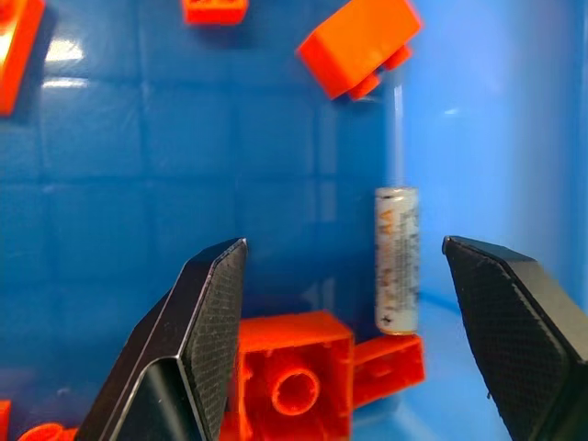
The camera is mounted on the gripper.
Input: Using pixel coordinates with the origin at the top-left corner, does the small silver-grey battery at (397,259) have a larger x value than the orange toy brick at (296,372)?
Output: yes
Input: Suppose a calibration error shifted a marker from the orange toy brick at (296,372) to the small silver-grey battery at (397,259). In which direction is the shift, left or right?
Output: right
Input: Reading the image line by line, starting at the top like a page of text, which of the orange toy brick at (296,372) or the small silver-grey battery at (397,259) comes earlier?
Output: the small silver-grey battery
